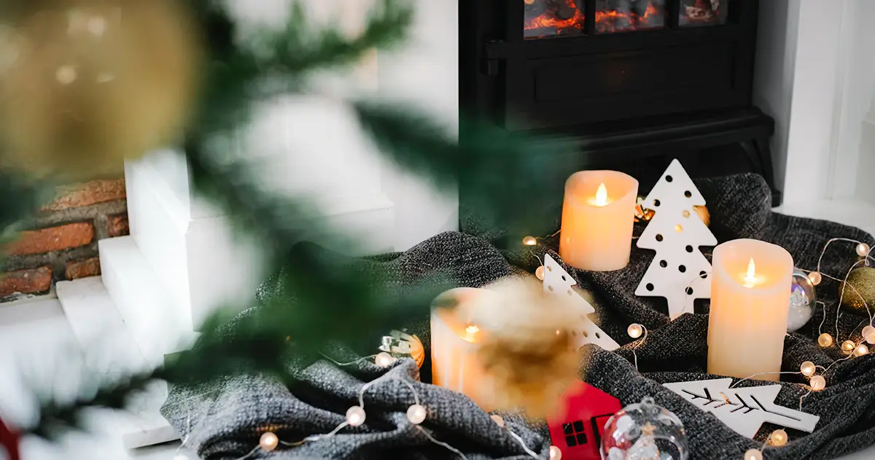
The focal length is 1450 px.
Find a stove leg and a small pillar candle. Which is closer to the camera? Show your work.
Stove leg: pixel (762, 163), depth: about 165.2 cm
Small pillar candle: pixel (748, 309), depth: about 118.9 cm
Depths: 118.9 < 165.2
Closer: small pillar candle
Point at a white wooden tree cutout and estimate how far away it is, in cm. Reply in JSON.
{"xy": [675, 244], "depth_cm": 137.1}
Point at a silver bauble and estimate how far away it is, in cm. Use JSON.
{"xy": [800, 301], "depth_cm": 127.7}
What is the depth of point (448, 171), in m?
0.733
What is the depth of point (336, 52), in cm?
72.7
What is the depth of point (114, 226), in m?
1.537
